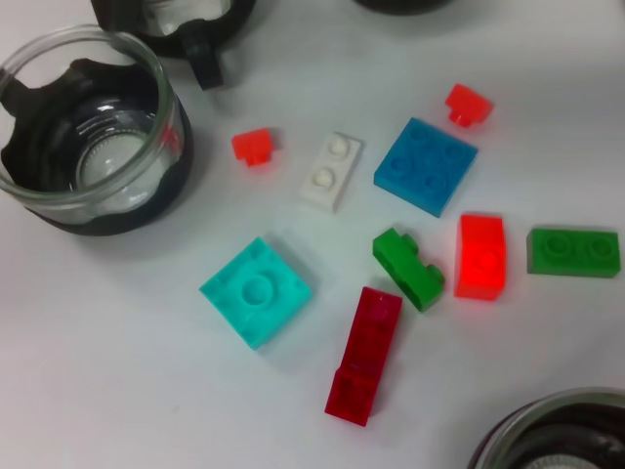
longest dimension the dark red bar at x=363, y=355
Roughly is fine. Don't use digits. Five centimetres.
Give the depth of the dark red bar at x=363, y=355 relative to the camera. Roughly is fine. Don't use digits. Twenty-one centimetres.
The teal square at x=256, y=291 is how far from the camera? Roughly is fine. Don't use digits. Twenty-three centimetres.
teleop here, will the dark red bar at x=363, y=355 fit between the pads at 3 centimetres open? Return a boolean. True
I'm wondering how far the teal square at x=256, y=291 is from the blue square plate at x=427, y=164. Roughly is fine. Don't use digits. Nine centimetres.
